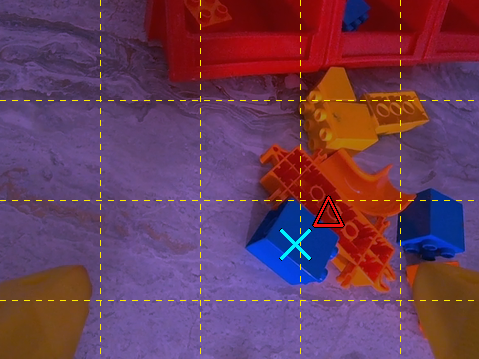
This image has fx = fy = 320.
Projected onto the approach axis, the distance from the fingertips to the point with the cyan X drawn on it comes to 0.07 meters.
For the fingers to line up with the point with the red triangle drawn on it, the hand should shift 0.05 meters right.
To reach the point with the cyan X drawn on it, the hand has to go right.
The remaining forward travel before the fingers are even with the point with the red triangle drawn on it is 0.11 meters.
